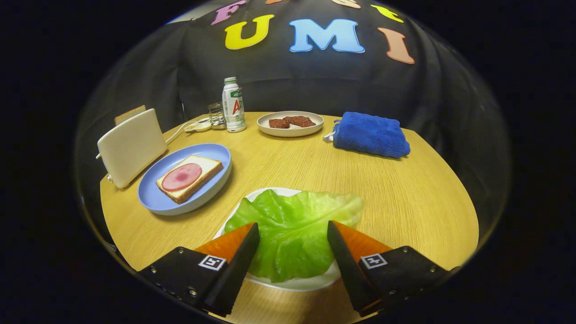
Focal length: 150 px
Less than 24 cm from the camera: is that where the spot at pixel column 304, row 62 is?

No

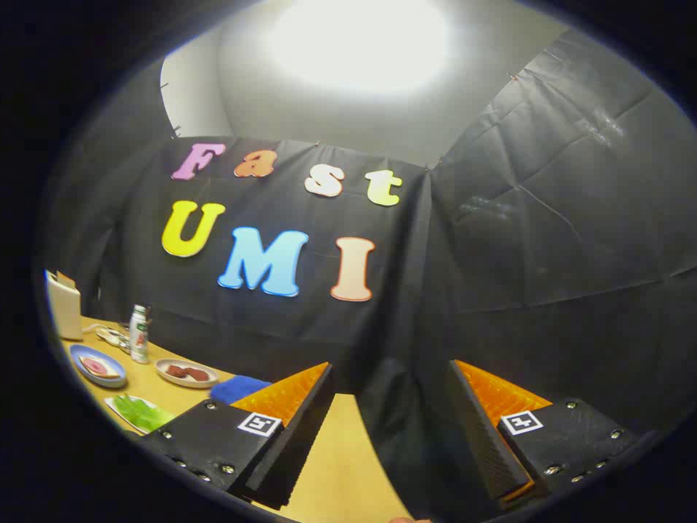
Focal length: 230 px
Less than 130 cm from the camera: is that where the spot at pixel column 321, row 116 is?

Yes

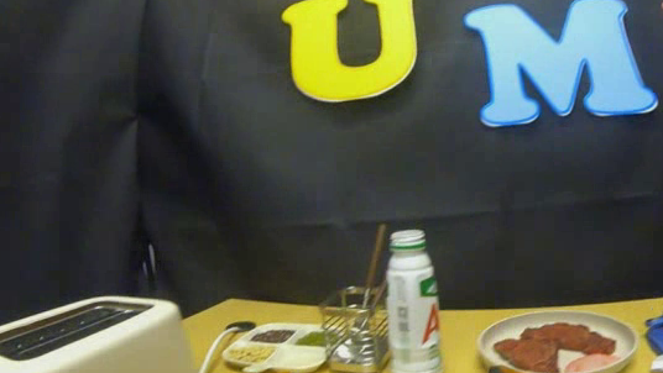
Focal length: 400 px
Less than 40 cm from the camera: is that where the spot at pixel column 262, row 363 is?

No

